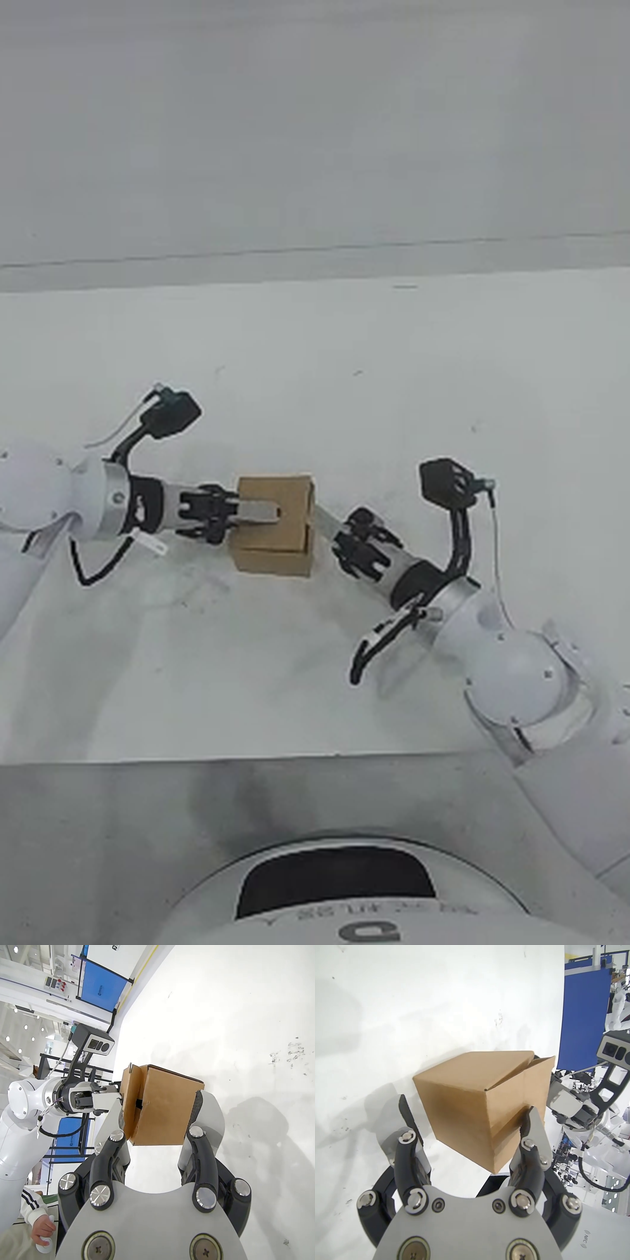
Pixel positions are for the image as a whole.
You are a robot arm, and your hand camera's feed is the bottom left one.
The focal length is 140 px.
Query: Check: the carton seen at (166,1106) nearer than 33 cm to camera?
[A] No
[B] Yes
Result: B
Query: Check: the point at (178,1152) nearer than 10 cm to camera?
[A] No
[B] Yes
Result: A
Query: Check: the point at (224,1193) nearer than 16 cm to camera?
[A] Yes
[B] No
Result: A
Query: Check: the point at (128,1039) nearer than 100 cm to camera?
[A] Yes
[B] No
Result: A
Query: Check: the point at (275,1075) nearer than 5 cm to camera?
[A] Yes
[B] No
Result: B
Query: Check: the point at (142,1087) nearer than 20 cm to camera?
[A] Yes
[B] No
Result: A
